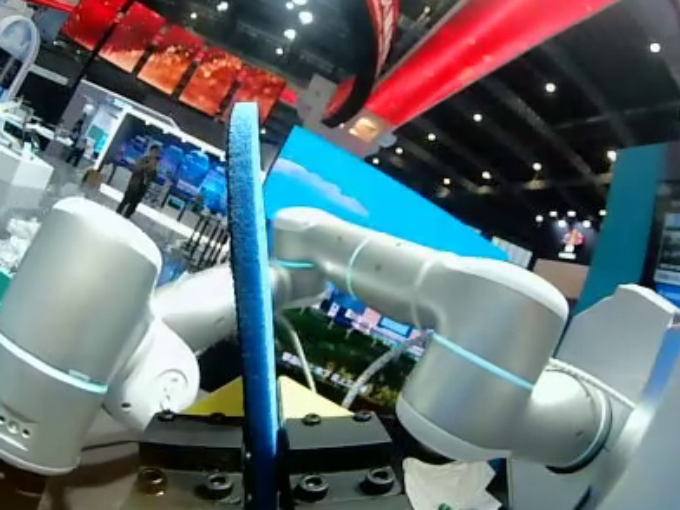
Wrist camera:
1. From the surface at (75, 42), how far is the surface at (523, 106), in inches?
Best guess: 328.2 in.
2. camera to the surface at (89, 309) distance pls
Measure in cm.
Roughly 17.9 cm.
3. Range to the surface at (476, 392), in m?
Somewhere near 0.283 m.
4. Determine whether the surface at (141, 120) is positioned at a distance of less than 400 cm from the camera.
no
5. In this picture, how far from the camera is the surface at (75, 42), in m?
It's about 4.724 m away.
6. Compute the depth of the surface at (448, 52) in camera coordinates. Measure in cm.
Somewhere near 427.0 cm.
